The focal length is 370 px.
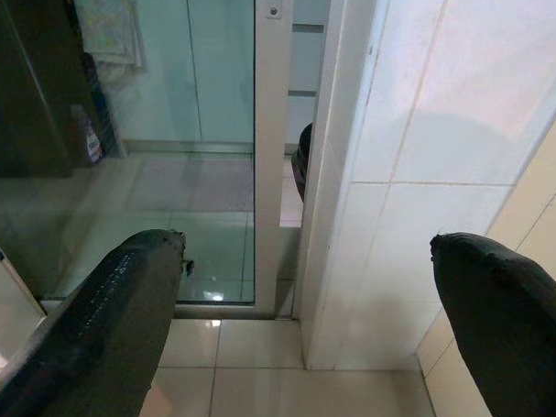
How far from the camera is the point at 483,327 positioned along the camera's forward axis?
0.255 feet

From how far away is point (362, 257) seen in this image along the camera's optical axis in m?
0.585

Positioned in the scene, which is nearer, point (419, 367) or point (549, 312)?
point (549, 312)

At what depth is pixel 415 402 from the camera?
0.817 meters

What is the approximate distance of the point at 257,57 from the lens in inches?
20.72

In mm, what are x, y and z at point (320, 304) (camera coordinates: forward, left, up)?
(676, -78, -177)

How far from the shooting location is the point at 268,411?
0.805 meters

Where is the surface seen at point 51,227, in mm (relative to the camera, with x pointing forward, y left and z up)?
(868, 533, -46)

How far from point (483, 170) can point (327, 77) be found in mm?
239

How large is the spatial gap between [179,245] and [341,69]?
398 millimetres

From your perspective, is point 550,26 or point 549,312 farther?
point 550,26

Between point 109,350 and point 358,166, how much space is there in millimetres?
430

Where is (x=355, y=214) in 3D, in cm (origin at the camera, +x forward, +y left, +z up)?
(51.9, -11.0, -0.9)

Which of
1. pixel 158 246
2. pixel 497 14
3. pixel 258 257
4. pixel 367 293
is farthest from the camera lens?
pixel 258 257

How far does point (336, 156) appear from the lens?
0.490 m

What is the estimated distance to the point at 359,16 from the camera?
0.376m

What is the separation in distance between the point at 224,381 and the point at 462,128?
72.3 cm

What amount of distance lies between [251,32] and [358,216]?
1.015 feet

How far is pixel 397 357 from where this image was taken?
2.720 feet

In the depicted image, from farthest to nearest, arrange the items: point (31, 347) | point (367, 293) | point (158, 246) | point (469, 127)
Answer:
point (367, 293) > point (469, 127) > point (158, 246) > point (31, 347)

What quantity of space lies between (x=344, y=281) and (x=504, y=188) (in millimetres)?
282

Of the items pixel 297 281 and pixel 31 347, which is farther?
pixel 297 281

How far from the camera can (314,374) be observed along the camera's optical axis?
2.789 ft
